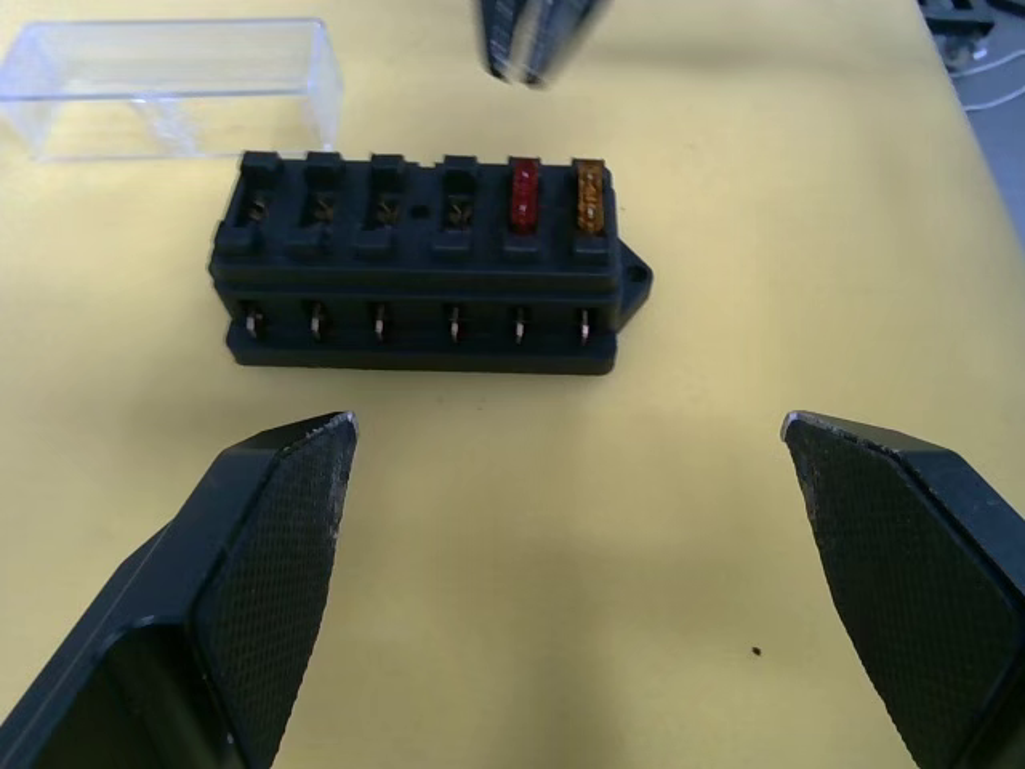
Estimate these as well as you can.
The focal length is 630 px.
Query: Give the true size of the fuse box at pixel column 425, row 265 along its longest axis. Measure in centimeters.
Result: I'd put the fuse box at pixel column 425, row 265 at 10.2 centimeters.
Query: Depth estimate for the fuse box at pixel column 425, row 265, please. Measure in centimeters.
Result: Around 13.5 centimeters.
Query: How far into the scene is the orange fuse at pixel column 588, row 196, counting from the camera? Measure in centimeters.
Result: Depth: 13.8 centimeters.
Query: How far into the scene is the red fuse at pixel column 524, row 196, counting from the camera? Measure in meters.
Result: Roughly 0.139 meters from the viewpoint.
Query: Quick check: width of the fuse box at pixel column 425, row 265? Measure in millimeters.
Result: About 48 millimeters.
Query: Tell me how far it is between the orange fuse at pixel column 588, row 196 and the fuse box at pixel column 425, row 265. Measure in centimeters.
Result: The distance is about 3.9 centimeters.
